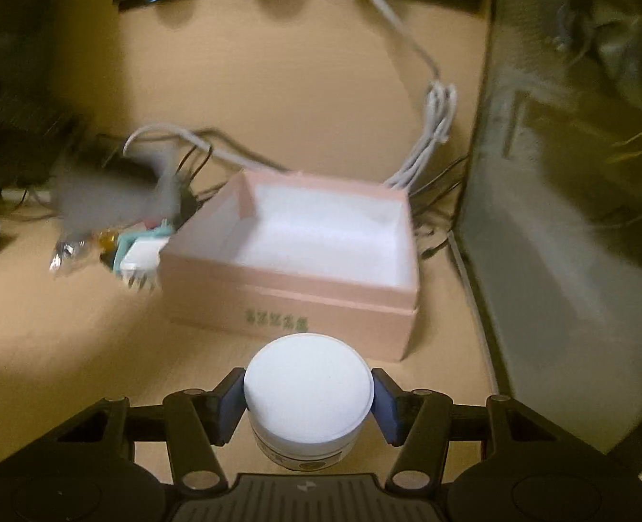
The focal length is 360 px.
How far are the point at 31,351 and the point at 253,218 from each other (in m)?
0.296

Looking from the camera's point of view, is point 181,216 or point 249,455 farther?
point 181,216

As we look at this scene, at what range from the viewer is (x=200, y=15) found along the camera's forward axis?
1.254ft

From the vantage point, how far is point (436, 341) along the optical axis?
293 mm

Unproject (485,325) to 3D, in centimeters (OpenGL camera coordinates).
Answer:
(13.5, -5.0, -26.9)

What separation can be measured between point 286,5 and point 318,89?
0.125m

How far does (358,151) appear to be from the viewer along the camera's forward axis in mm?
464

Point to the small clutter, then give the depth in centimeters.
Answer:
(129, 250), 33.6 centimeters

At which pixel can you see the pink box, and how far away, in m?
[297, 260], 0.378 m

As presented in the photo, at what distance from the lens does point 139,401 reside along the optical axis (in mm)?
217

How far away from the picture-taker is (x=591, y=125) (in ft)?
0.556

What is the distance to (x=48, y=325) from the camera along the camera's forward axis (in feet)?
0.874

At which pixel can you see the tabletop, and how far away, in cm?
(38, 351), 23.9 cm

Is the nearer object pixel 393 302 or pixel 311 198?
pixel 393 302

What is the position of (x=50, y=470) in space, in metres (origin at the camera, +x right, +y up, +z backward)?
(-0.050, -0.037, -0.044)

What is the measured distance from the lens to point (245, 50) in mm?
408

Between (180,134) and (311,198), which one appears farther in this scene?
(180,134)

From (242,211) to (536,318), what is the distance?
334 mm

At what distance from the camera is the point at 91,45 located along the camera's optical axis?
1.322ft

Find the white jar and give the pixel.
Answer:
(307, 394)

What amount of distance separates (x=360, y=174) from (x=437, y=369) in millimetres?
298
